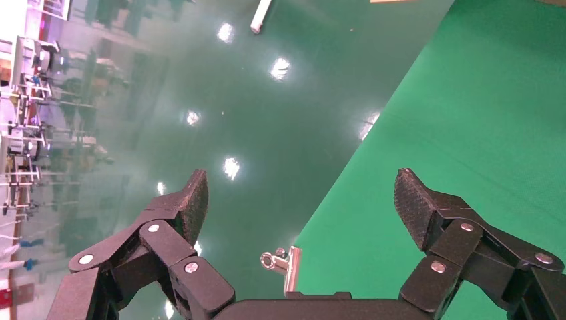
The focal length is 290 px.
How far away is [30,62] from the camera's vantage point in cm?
292.4

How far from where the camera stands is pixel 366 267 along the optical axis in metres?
0.366

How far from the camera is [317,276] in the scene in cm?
41.7

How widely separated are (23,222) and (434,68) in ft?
14.669

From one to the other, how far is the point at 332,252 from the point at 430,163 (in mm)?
176

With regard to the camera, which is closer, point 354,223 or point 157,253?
point 157,253

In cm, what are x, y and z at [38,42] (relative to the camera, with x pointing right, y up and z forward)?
(-250.2, 123.9, 293.7)

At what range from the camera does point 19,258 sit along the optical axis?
10.255 feet

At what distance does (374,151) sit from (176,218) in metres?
0.295

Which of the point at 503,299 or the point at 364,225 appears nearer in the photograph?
the point at 503,299

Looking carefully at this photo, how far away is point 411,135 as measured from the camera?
0.331m

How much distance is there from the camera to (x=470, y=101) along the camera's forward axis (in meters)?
0.290

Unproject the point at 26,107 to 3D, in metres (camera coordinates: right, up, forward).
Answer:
(-2.637, 0.574, 2.948)

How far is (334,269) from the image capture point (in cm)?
39.9

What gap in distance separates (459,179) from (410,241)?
0.285 ft

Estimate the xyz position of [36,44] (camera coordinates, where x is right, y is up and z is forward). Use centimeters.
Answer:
(-251.2, 121.4, 292.5)

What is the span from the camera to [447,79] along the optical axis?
306 millimetres

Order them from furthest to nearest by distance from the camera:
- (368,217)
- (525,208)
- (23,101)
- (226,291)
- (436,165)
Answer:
(23,101) → (368,217) → (436,165) → (525,208) → (226,291)

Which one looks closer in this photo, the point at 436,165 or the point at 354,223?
the point at 436,165

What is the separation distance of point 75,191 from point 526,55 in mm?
2586

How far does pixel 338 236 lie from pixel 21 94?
3783 mm

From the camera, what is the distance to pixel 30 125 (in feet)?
9.825

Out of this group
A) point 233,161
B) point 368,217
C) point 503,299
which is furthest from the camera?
point 233,161
